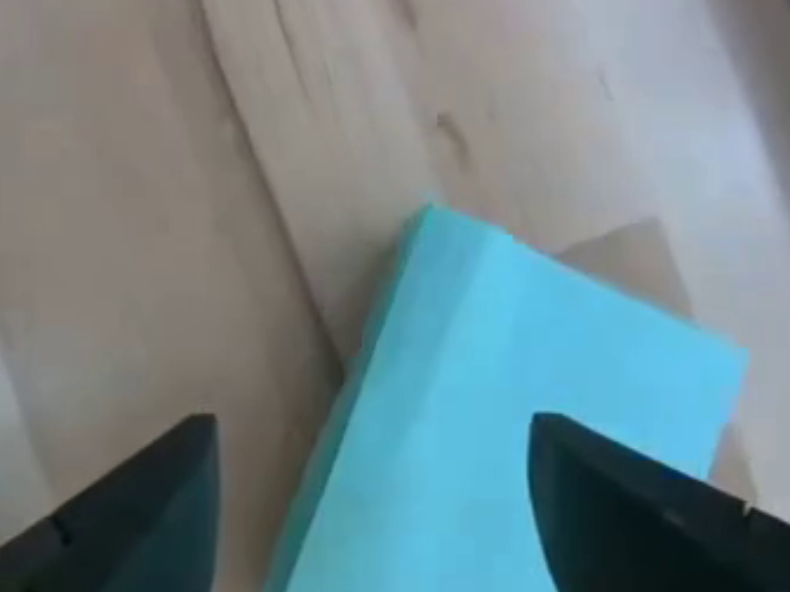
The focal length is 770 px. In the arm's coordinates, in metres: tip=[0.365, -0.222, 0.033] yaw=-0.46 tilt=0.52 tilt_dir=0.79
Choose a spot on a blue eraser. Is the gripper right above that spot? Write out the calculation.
Blue eraser: at (410, 581)
Where the gripper would land: (367, 439)
Offset right in the picture ≈ 0.007 m
Offset up in the picture ≈ -0.023 m
Picture right, in the arm's axes = (cos(yaw), sin(yaw)) = (cos(-0.46), sin(-0.46)) = (0.896, -0.444)
Picture up, in the arm's axes = (-sin(yaw), cos(yaw)) = (0.444, 0.896)
Move = offset right × picture right + offset up × picture up = 0.007 × (0.896, -0.444) + (-0.023) × (0.444, 0.896) = (-0.004, -0.024) m
Goal = tip + move = (0.365, -0.222) + (-0.004, -0.024) = (0.361, -0.246) m
Distance to move = √((-0.004)² + (-0.024)²) = 0.024 m
Lined up (within 0.02 m)? 0.024 ≥ 0.02, so no
